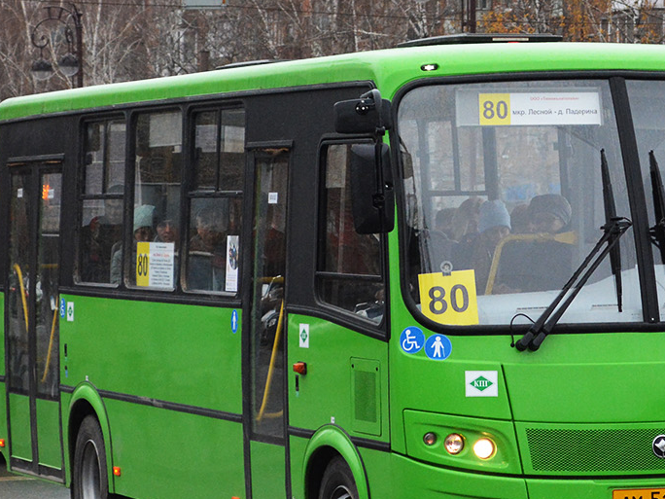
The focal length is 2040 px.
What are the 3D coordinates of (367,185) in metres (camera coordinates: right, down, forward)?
(0.14, -0.26, 8.40)

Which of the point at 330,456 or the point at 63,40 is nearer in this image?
the point at 330,456

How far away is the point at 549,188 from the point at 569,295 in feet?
1.61

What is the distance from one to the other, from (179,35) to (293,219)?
62524 millimetres

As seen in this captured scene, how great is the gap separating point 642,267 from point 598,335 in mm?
382

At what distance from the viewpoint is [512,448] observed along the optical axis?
8.31 meters

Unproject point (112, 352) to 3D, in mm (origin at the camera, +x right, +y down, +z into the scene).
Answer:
(-1280, 600, 12004)

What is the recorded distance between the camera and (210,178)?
35.5 ft

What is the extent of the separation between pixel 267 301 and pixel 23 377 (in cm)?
420

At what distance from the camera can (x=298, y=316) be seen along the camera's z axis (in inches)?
378

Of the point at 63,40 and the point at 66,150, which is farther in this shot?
the point at 63,40

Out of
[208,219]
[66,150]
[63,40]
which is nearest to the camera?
[208,219]

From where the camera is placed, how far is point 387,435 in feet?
28.3

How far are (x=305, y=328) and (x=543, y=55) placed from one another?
172 centimetres

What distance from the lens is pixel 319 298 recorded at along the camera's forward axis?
9.38 m

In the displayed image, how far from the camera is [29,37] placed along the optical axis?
75.9 metres

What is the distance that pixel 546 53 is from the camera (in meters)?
8.89

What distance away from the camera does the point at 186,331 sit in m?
11.0

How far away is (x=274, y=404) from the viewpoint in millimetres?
9853

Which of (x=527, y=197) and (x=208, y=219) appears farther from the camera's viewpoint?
(x=208, y=219)

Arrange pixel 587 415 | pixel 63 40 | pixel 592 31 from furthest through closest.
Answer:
pixel 63 40 → pixel 592 31 → pixel 587 415

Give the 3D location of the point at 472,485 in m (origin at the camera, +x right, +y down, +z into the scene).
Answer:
(0.57, 0.96, 8.32)

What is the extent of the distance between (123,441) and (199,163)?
1841 mm
